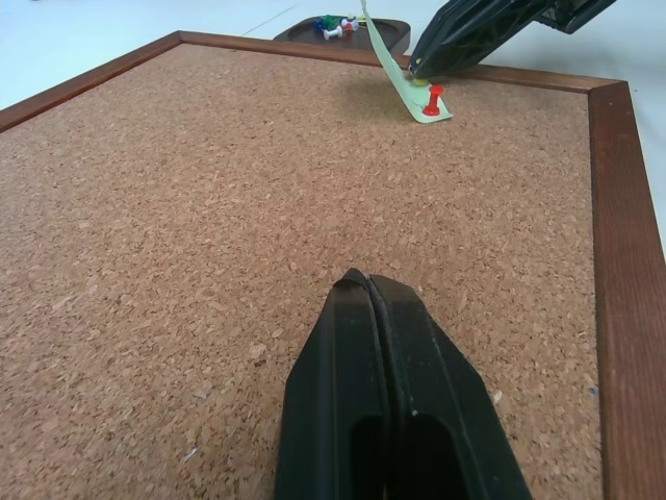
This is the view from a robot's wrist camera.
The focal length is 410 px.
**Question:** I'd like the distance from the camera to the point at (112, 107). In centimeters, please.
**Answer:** 21.3

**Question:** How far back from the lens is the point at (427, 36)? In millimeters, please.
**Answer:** 212

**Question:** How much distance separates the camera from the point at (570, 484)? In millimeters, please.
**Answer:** 80

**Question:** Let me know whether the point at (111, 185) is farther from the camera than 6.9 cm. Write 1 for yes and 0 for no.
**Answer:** 1

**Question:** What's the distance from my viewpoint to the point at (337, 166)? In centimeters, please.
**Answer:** 16.5

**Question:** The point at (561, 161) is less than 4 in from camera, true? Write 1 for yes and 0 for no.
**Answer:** 0

